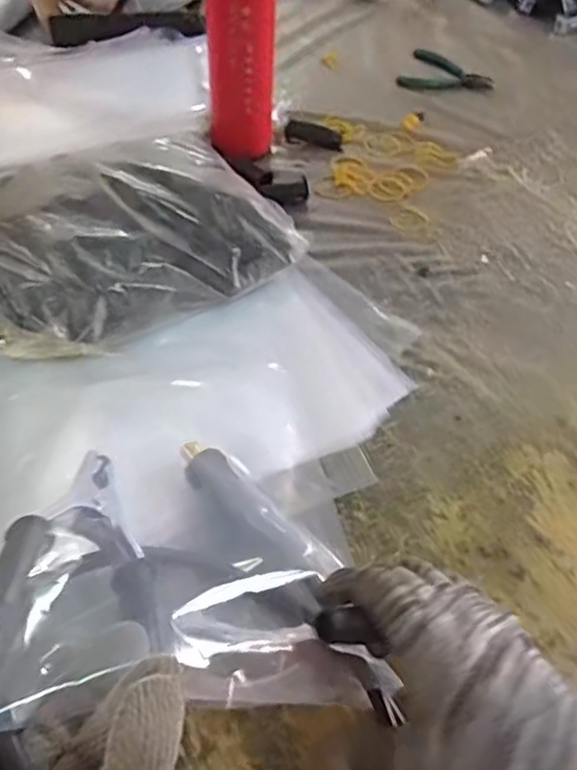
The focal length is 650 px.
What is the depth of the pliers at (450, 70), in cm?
81.3
